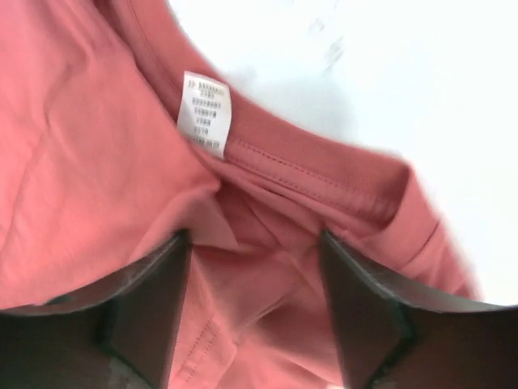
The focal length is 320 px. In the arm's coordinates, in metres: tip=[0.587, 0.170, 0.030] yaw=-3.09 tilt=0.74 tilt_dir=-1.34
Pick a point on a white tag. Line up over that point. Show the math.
White tag: pixel (205, 107)
Where the gripper would land: (253, 238)
Gap right in the picture ≈ -0.019 m
Gap up in the picture ≈ 0.060 m
Picture right, in the arm's axes = (cos(yaw), sin(yaw)) = (cos(-3.09), sin(-3.09)) = (-0.999, -0.052)
Picture up, in the arm's axes = (-sin(yaw), cos(yaw)) = (0.052, -0.999)
Move = gap right * picture right + gap up * picture up = -0.019 * (-0.999, -0.052) + 0.060 * (0.052, -0.999) = (0.022, -0.059) m
Target = tip + move = (0.587, 0.170) + (0.022, -0.059) = (0.609, 0.111) m
Distance to move = sqrt(0.022^2 + (-0.059)^2) = 0.063 m
Already lined up (within 0.02 m)? 0.063 >= 0.02, so no
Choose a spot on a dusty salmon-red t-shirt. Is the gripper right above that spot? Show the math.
Dusty salmon-red t-shirt: pixel (101, 177)
Where the gripper would land: (253, 238)
Gap right in the picture ≈ -0.073 m
Gap up in the picture ≈ 0.029 m
Picture right, in the arm's axes = (cos(yaw), sin(yaw)) = (cos(-3.09), sin(-3.09)) = (-0.999, -0.052)
Picture up, in the arm's axes = (-sin(yaw), cos(yaw)) = (0.052, -0.999)
Move = gap right * picture right + gap up * picture up = -0.073 * (-0.999, -0.052) + 0.029 * (0.052, -0.999) = (0.074, -0.025) m
Target = tip + move = (0.587, 0.170) + (0.074, -0.025) = (0.661, 0.145) m
Distance to move = sqrt(0.074^2 + (-0.025)^2) = 0.078 m
Lined up (within 0.02 m)? 0.078 >= 0.02, so no
